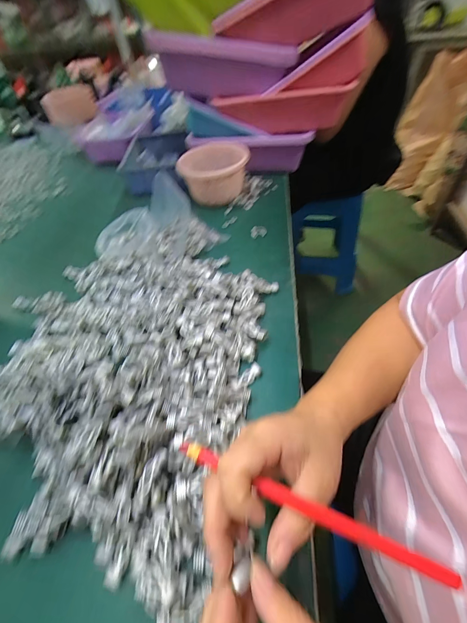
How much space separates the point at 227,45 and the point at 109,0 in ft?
4.699

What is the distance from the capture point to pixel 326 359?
46.53 inches

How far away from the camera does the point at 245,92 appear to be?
1.989 ft

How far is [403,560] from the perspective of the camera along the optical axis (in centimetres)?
15.2

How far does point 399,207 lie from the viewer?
1635 millimetres

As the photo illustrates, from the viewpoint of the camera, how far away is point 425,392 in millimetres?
214

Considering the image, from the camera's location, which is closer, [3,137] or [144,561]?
[144,561]

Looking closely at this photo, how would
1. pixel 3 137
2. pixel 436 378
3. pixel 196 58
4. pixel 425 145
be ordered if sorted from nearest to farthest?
1. pixel 436 378
2. pixel 196 58
3. pixel 3 137
4. pixel 425 145

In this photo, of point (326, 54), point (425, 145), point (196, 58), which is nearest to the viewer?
point (326, 54)

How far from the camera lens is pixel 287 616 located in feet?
0.511

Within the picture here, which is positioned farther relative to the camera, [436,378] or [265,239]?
[265,239]

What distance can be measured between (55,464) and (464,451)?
0.343 metres

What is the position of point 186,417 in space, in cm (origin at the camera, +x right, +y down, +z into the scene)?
(-4.9, 11.0, 28.8)

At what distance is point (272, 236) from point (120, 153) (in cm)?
63.3

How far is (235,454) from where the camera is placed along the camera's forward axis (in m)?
0.174

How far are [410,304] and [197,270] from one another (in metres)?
0.284

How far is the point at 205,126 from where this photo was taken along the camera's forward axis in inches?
25.37

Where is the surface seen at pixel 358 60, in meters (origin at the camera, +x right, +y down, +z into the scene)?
(0.222, -0.444, 0.489)

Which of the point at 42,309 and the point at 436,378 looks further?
the point at 42,309

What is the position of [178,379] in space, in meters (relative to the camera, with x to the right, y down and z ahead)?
(-0.064, 0.080, 0.325)

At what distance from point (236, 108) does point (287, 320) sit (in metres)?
0.490

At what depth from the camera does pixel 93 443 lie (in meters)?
0.266

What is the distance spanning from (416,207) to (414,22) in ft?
2.674
